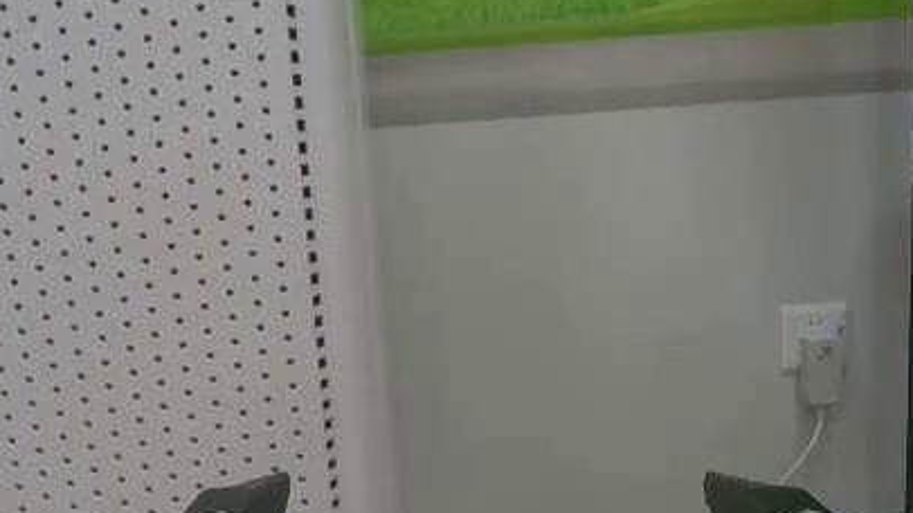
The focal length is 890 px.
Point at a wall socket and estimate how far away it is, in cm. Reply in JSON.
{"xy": [801, 320], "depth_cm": 110.7}
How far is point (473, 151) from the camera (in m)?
1.073
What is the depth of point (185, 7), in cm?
53.5
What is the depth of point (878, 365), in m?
1.126
